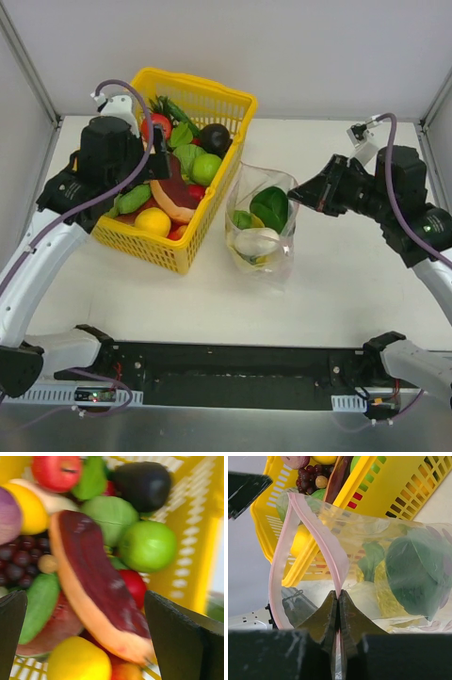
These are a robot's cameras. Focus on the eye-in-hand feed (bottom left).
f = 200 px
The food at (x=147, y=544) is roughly 8.5 cm across.
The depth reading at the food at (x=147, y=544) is 27.8 cm.
